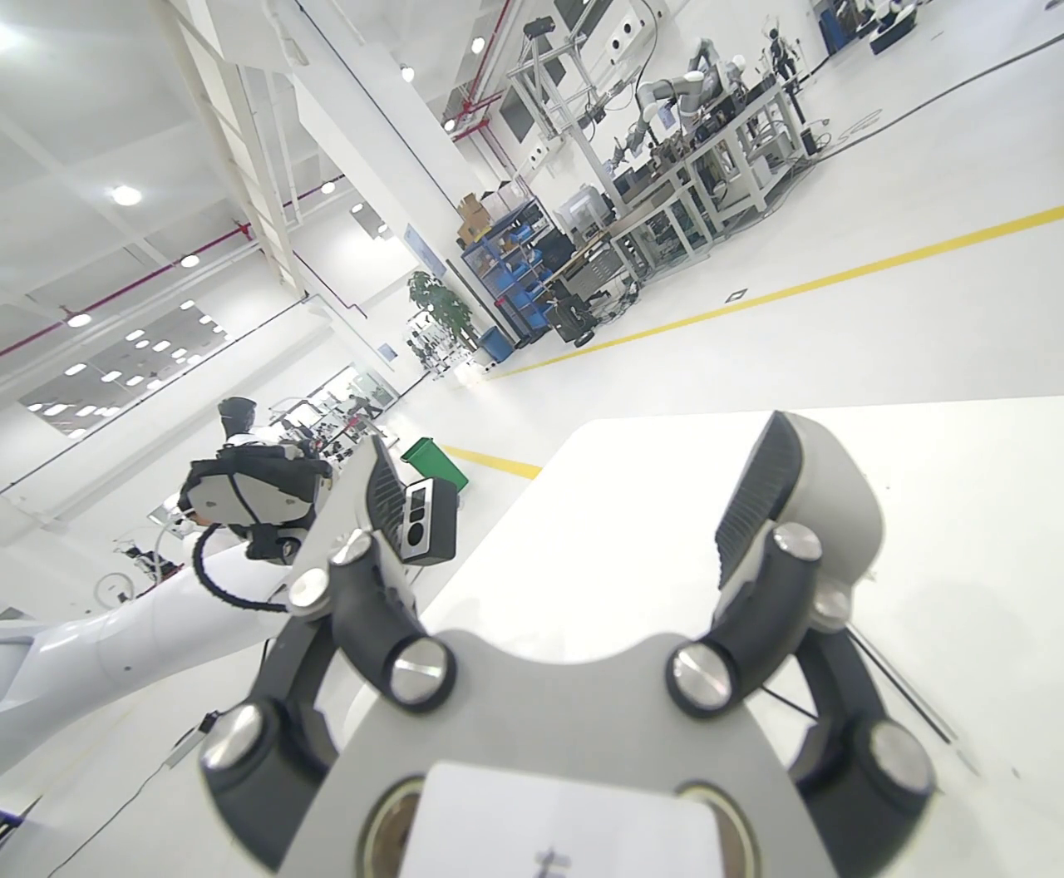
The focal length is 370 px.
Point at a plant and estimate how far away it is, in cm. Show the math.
Pixel: (430, 293)
Opposite edges: (410, 276), (476, 337)
Size in pixels = √((476 − 410)² + (337 − 276)²) = 90 px
Physical size ≈ 139.7 cm
Depth = focal length × physical size ÷ size in pixels = 370 × 139.7 ÷ 90 = 574.3 cm
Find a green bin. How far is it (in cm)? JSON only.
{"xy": [426, 458], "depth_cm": 276.7}
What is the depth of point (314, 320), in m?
6.27
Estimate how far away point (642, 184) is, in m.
3.97
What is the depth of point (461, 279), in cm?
503.1
